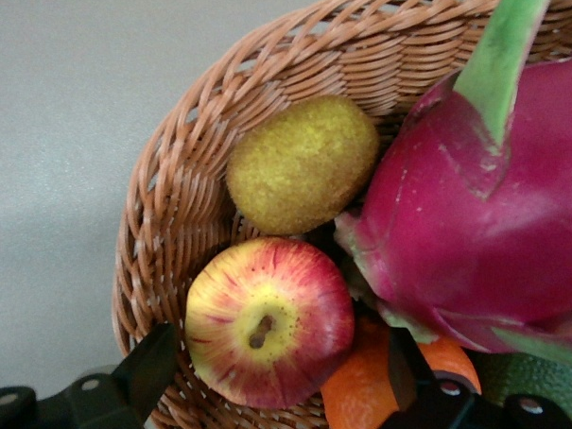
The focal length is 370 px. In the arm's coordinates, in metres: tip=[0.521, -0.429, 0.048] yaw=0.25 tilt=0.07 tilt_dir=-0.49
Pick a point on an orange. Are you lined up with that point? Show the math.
Orange: at (357, 395)
Going straight down, the gripper lands at: (282, 348)
Gap right in the image ≈ 0.031 m
Gap up in the image ≈ -0.012 m
Image right, in the arm's axes = (cos(yaw), sin(yaw)) = (cos(0.25), sin(0.25)) = (0.969, 0.247)
Image up, in the arm's axes = (-sin(yaw), cos(yaw)) = (-0.247, 0.969)
Move = gap right * image right + gap up * image up = 0.031 * (0.969, 0.247) + (-0.012) * (-0.247, 0.969) = (0.033, -0.004) m
Target = tip + move = (0.521, -0.429) + (0.033, -0.004) = (0.554, -0.433) m
Length of the move = sqrt(0.033^2 + (-0.004)^2) = 0.033 m
Lined up (within 0.02 m)? 0.033 >= 0.02, so no
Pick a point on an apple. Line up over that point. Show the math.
Apple: at (269, 321)
Going straight down, the gripper lands at: (282, 348)
Gap right in the image ≈ -0.004 m
Gap up in the image ≈ 0.022 m
Image right, in the arm's axes = (cos(yaw), sin(yaw)) = (cos(0.25), sin(0.25)) = (0.969, 0.247)
Image up, in the arm's axes = (-sin(yaw), cos(yaw)) = (-0.247, 0.969)
Move = gap right * image right + gap up * image up = -0.004 * (0.969, 0.247) + 0.022 * (-0.247, 0.969) = (-0.009, 0.020) m
Target = tip + move = (0.521, -0.429) + (-0.009, 0.020) = (0.512, -0.409) m
Length of the move = sqrt((-0.009)^2 + 0.020^2) = 0.022 m
Lined up before moving (within 0.02 m)? 0.022 >= 0.02, so no
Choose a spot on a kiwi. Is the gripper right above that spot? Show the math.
Kiwi: at (299, 167)
Going straight down, the gripper lands at: (282, 348)
Gap right in the image ≈ 0.009 m
Gap up in the image ≈ 0.080 m
Image right, in the arm's axes = (cos(yaw), sin(yaw)) = (cos(0.25), sin(0.25)) = (0.969, 0.247)
Image up, in the arm's axes = (-sin(yaw), cos(yaw)) = (-0.247, 0.969)
Move = gap right * image right + gap up * image up = 0.009 * (0.969, 0.247) + 0.080 * (-0.247, 0.969) = (-0.011, 0.080) m
Target = tip + move = (0.521, -0.429) + (-0.011, 0.080) = (0.510, -0.349) m
Length of the move = sqrt((-0.011)^2 + 0.080^2) = 0.081 m
Lined up (within 0.02 m)? 0.081 >= 0.02, so no
